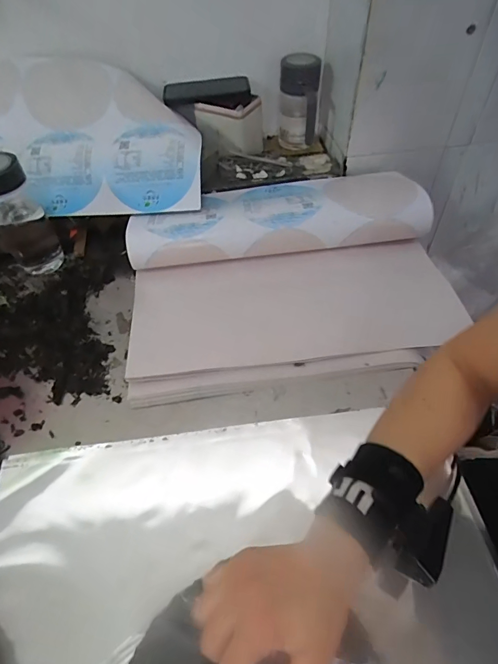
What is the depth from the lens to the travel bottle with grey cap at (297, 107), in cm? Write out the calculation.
Edges: (301, 52), (293, 149)
True size across the view ≈ 20.2 cm
Apparent size = √((301 − 293)² + (149 − 52)²) = 97 px
Focal length ≈ 400 px
Distance = focal length × true size / apparent size = 400 × 20.2 / 97 = 83.3 cm
